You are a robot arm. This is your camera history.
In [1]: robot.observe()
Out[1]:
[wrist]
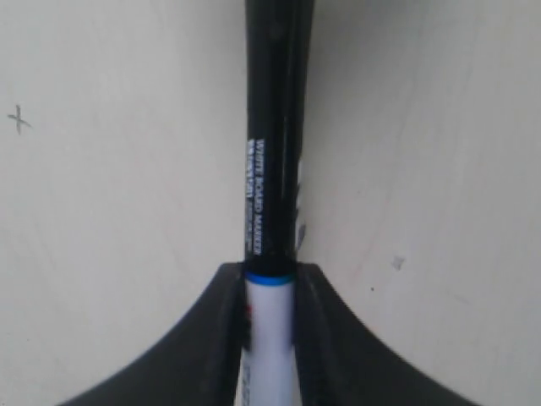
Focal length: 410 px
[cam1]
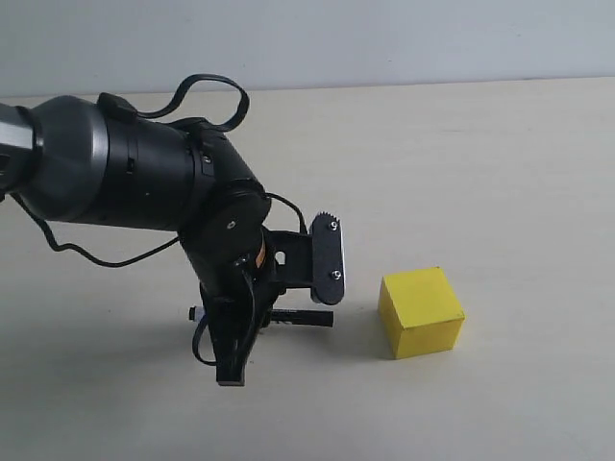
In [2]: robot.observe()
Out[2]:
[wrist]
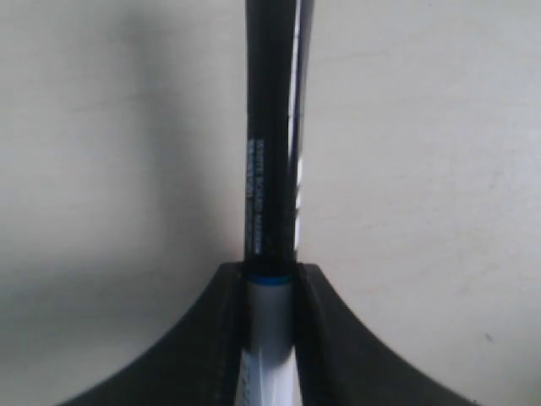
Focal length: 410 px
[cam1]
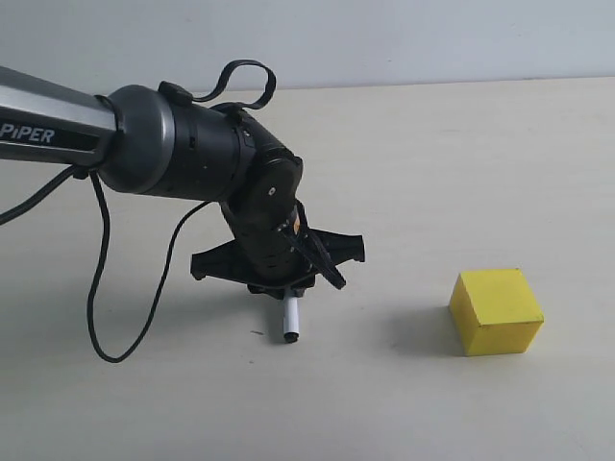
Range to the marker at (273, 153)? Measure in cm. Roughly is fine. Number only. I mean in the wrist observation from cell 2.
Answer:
10
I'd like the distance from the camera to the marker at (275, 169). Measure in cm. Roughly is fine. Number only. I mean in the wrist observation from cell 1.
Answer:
10
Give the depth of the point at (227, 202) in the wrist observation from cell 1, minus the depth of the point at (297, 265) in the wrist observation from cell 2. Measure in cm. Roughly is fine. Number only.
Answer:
3
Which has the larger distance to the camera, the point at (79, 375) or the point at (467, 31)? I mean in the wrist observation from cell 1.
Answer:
point at (79, 375)
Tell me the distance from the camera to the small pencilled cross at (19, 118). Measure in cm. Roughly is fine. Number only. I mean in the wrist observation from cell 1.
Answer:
15
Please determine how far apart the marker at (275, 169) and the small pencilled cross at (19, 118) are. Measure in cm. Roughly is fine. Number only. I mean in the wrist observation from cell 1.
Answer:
10
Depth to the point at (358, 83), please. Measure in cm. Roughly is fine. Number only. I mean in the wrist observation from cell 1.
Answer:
12
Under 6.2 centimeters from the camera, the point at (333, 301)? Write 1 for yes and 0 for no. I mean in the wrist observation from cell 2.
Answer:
0
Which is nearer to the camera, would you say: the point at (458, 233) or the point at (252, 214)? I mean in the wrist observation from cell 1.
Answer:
point at (252, 214)
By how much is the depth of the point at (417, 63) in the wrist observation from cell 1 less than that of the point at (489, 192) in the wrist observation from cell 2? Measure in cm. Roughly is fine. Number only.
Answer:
3
